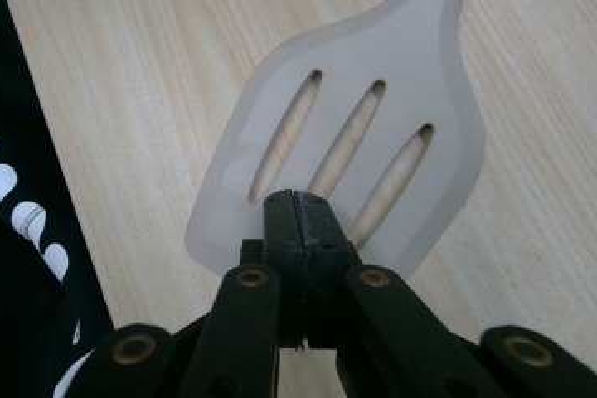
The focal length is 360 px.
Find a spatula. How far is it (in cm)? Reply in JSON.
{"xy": [380, 148], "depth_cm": 11.3}
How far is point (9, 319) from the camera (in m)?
0.153
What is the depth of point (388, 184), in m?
0.112
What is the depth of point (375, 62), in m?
0.117
